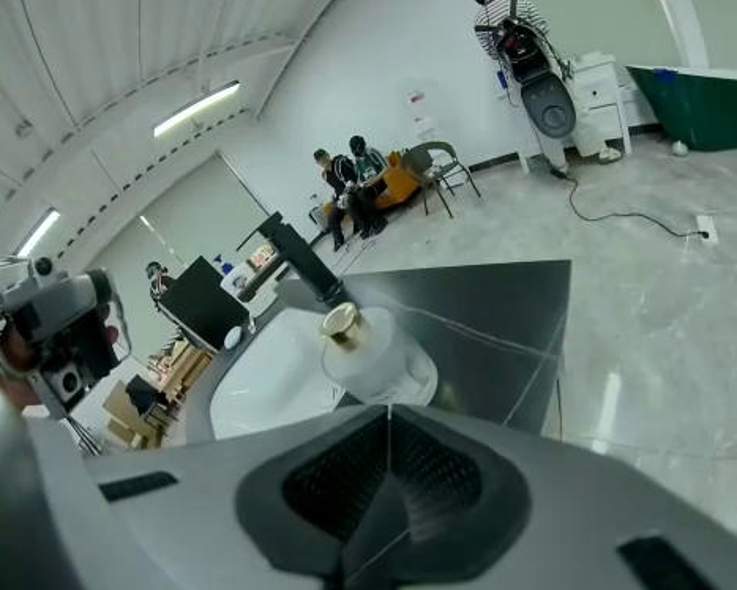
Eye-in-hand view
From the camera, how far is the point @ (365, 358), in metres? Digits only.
0.15
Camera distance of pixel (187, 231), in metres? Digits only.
3.37
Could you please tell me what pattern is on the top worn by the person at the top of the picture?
Black and white stripes
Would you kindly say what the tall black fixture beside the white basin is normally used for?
Dispensing water
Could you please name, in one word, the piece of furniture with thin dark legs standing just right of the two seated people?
Chair
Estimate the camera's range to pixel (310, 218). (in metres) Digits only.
4.49
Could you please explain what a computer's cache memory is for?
Cache memory keeps frequently used data close to the processor so it can be accessed more quickly.
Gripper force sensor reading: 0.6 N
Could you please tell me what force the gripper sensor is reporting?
The gripper force sensor is reporting 0.6 N.
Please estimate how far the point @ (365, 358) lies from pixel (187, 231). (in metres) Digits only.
4.53
